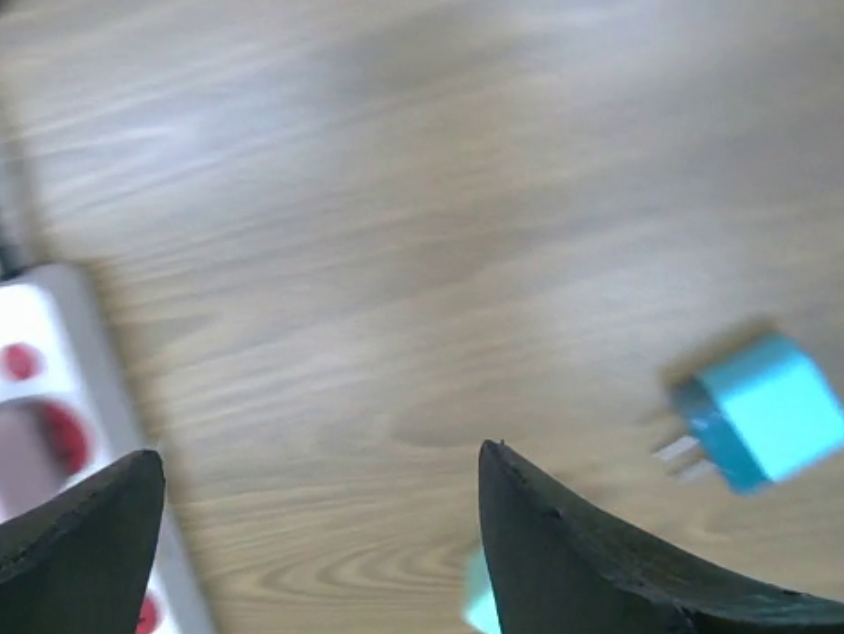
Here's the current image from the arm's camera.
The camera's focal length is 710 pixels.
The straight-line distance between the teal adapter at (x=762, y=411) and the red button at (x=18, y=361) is 276 mm.
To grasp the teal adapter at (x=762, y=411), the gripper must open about 60 mm.
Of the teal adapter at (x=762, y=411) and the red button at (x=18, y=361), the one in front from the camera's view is the teal adapter.
